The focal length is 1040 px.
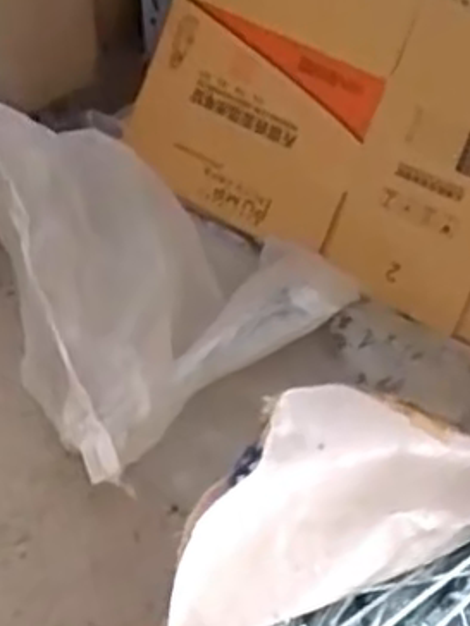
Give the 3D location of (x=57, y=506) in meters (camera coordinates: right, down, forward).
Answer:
(-0.156, 0.172, 0.931)

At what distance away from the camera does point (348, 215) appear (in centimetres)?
111.8

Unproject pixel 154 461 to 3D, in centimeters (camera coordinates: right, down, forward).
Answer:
(-7.3, 13.5, 94.9)

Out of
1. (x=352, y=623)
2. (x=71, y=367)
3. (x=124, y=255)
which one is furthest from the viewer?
(x=124, y=255)

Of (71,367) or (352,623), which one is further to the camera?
(71,367)

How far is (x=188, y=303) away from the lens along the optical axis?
1011 millimetres

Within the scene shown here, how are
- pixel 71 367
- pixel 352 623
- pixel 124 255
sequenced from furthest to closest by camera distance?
pixel 124 255
pixel 71 367
pixel 352 623

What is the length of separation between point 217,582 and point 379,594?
11.1 centimetres

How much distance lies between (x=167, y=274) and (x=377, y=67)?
0.329m

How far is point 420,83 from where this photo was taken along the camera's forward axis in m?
1.067

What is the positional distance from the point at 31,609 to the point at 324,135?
0.584 m

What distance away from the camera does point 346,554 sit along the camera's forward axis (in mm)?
703

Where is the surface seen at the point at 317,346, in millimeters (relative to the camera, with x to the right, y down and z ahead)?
(83, 34, 1034)

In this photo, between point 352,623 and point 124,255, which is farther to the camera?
point 124,255

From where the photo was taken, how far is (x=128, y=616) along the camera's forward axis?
838 mm

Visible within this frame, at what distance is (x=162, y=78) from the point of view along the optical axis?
125.2 centimetres

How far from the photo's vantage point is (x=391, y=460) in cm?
71.1

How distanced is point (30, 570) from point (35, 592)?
0.023 metres

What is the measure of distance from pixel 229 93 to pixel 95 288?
338 mm

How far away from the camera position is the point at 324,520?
707mm

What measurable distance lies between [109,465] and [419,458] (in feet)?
0.895

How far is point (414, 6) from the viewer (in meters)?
1.067
